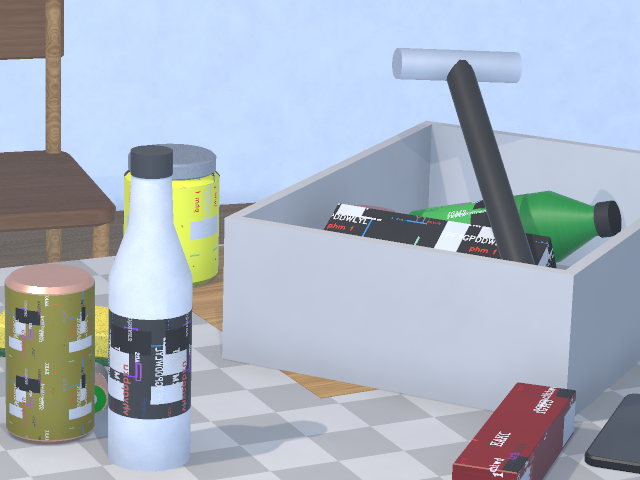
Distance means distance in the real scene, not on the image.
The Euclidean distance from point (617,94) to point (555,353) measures 423cm.
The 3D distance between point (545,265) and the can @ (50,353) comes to 44cm.
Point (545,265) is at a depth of 195cm.
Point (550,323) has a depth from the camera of 182cm.
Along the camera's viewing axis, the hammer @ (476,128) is 199cm out.
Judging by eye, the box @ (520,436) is 171cm from the camera.
